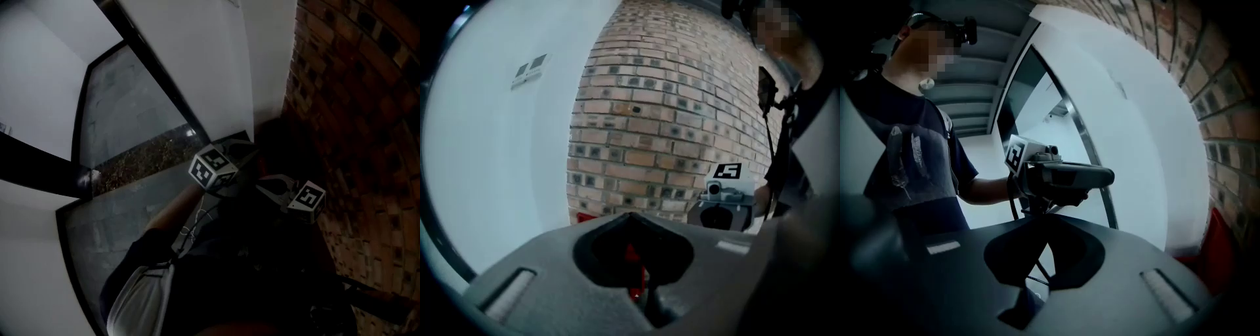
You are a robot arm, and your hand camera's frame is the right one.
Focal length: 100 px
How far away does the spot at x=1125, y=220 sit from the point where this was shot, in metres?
0.501 m
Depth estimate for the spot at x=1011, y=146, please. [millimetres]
187 mm
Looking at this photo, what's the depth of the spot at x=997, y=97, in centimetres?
159.2 cm
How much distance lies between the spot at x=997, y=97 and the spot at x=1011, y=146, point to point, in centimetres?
212.5 cm
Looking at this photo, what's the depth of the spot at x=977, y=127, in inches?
90.9 in
